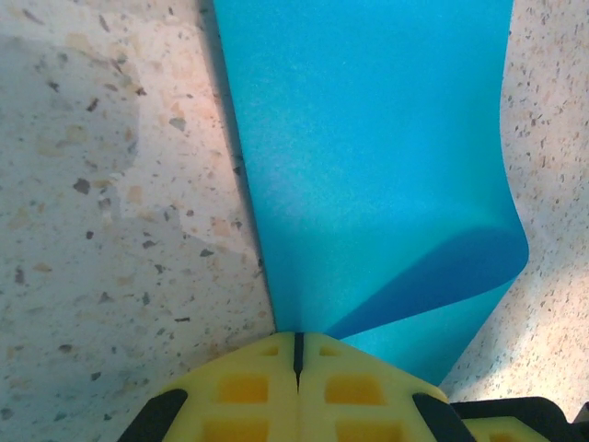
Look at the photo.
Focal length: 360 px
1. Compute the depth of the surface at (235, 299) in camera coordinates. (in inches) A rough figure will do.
The camera is 3 in from the surface at (235, 299).
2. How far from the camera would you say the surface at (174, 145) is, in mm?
It's about 67 mm away.
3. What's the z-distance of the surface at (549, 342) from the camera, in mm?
It's about 199 mm away.
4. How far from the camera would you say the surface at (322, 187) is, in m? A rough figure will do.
Depth: 0.09 m.
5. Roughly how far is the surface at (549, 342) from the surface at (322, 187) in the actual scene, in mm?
The distance is about 193 mm.
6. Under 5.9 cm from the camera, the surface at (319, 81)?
no
